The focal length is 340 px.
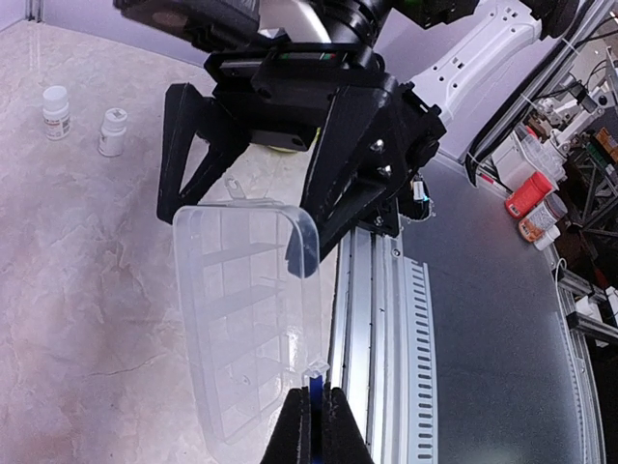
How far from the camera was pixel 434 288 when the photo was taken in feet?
1.363

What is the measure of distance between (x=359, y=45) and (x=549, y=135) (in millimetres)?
1303

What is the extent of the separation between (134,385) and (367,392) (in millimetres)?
206

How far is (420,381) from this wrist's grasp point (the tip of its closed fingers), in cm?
27.8

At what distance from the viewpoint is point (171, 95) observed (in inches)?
6.83

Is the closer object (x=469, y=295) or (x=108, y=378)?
(x=108, y=378)

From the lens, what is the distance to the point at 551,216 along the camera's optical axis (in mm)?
557

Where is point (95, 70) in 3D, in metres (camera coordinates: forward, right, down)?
(0.409, -0.329, -0.248)

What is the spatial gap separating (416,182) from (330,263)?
0.803 feet

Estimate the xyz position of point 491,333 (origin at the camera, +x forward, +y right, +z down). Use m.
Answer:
(0.411, 0.251, 0.140)

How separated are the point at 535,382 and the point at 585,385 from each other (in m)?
0.191

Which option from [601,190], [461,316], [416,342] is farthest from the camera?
[601,190]

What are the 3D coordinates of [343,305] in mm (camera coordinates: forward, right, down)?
(347, 34, 76)

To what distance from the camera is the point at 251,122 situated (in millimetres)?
197

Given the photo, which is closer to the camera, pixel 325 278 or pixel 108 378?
pixel 108 378

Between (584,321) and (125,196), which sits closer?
(125,196)

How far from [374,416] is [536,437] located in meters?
0.273

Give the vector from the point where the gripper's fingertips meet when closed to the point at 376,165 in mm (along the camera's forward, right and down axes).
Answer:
(59, 29, -81)

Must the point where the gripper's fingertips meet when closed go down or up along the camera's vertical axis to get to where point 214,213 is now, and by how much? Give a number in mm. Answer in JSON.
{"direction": "up", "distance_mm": 58}

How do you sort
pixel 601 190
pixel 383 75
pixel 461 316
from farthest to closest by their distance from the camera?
1. pixel 601 190
2. pixel 461 316
3. pixel 383 75

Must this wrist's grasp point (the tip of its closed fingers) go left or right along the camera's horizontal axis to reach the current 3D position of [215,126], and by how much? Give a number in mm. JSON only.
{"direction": "left", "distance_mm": 57}

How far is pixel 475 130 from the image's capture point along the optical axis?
63.3 cm

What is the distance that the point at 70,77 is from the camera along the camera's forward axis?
1.242 feet

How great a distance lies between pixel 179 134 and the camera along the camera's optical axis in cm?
17.0

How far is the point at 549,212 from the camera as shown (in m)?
0.557

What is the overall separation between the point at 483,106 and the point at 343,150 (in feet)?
2.021

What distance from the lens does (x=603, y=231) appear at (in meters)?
2.420
